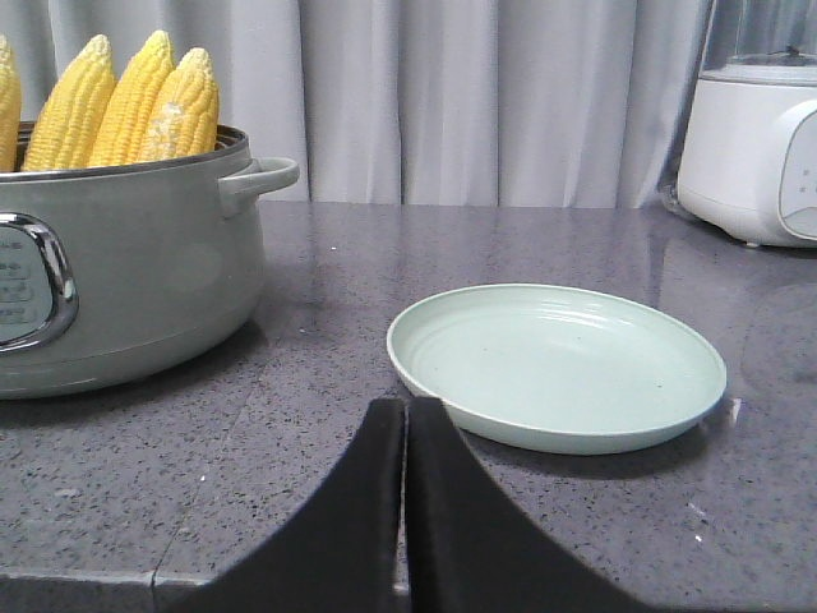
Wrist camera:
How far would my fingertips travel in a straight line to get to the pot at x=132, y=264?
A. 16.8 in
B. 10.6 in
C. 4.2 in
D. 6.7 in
B. 10.6 in

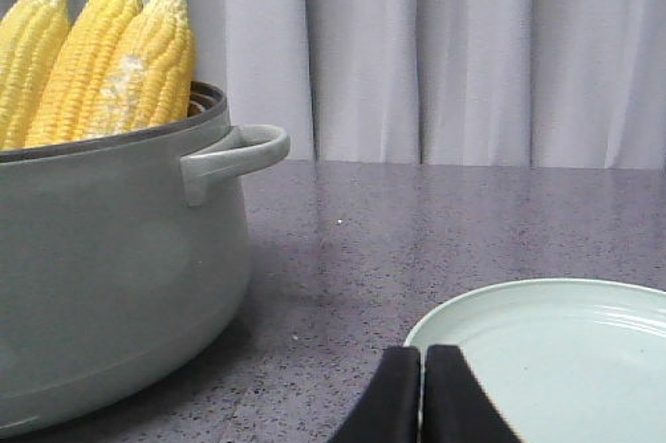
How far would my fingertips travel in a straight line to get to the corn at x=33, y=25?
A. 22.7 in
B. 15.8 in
B. 15.8 in

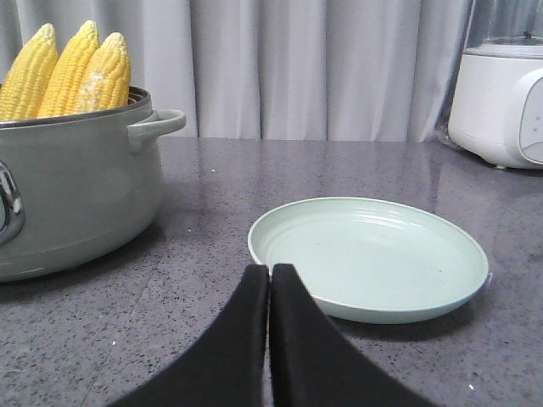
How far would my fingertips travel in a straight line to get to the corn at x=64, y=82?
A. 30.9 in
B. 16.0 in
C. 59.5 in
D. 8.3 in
B. 16.0 in

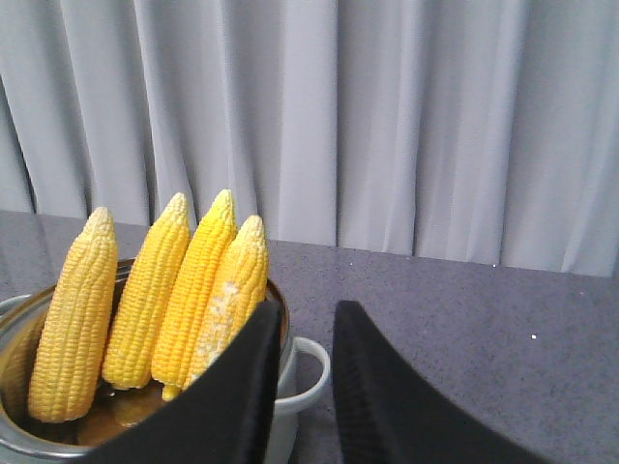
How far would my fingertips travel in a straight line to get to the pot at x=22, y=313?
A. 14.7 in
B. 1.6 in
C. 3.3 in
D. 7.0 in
A. 14.7 in

